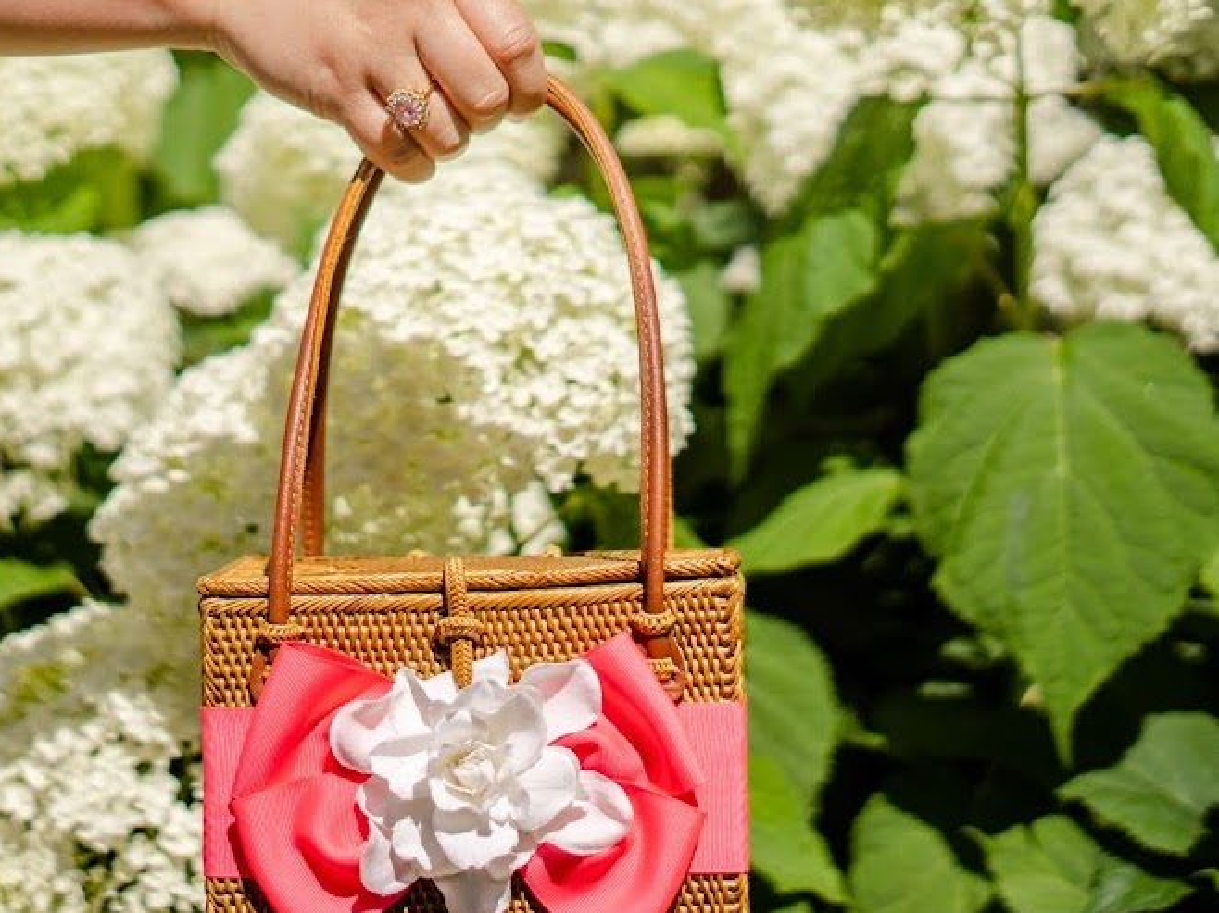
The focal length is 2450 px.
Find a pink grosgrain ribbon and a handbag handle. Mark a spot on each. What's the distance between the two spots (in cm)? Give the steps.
Pink grosgrain ribbon: pixel (326, 828), depth ≈ 84.0 cm
Handbag handle: pixel (317, 378), depth ≈ 91.4 cm
Gap across the image ≈ 16.1 cm
Depth gap = 91.4 - 84.0 = 7.4 cm
Distance = √(gap across the image² + depth gap²) = √(16.1² + 7.4²) = 17.7 cm
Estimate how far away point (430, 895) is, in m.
0.844
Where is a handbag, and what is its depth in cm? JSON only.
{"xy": [473, 732], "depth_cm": 82.2}
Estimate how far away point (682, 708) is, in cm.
84.5
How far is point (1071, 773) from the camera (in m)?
1.059
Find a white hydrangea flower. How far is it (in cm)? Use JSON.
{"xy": [52, 836], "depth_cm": 102.1}
